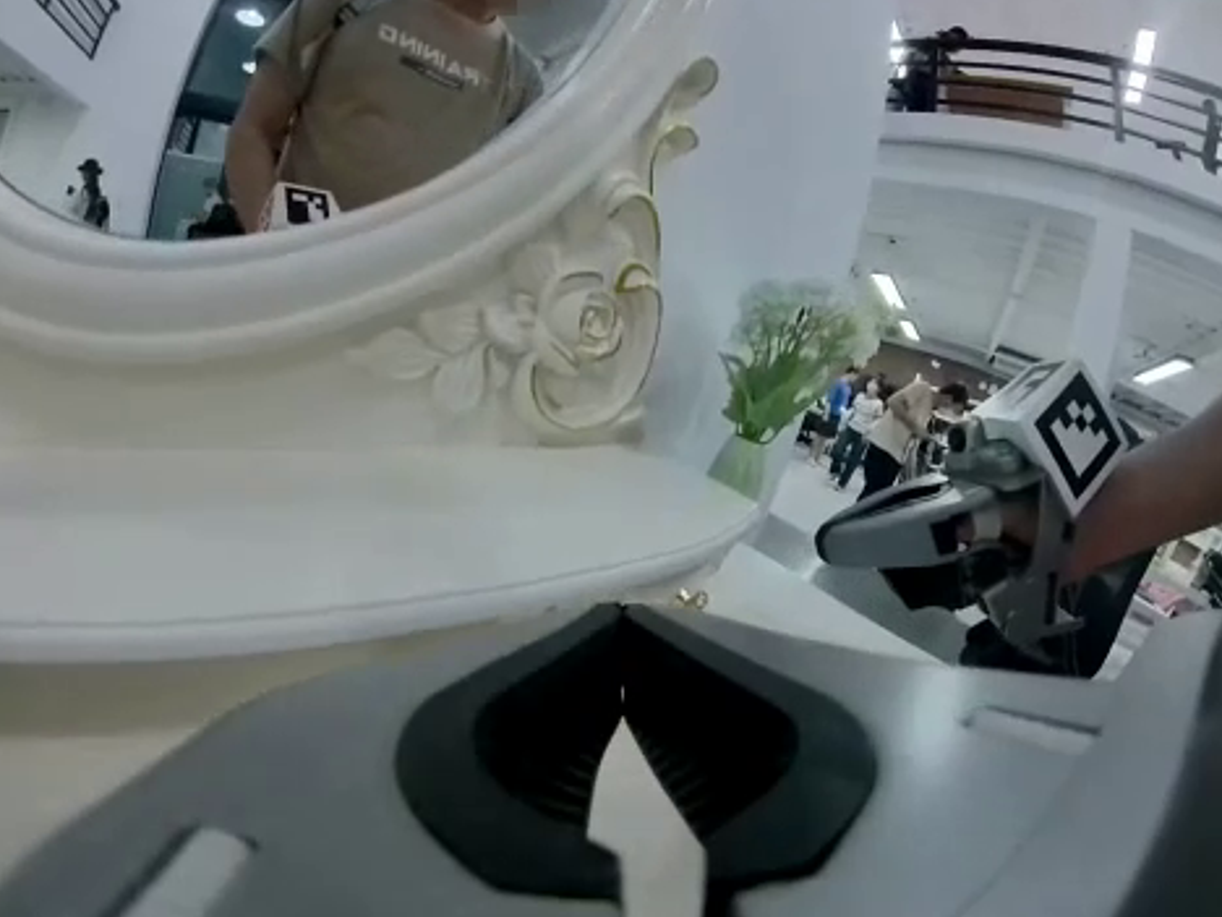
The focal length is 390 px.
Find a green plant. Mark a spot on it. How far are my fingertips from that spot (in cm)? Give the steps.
Where the fingertips would meet: at (648, 594), depth ≈ 11.0 cm
Green plant: at (797, 335), depth ≈ 32.1 cm
Forward = object depth - fingertip depth = 32.1 - 11.0 = 21.1 cm
Right of the fingertips ≈ 14.5 cm
Down from the fingertips ≈ -12.1 cm
Straight-line distance = √(forward² + right² + down²) = √(21.1² + 14.5² + (-12.1)²) = 28.3 cm
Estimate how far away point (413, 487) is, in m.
0.188
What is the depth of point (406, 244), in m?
0.170
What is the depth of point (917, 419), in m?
2.490
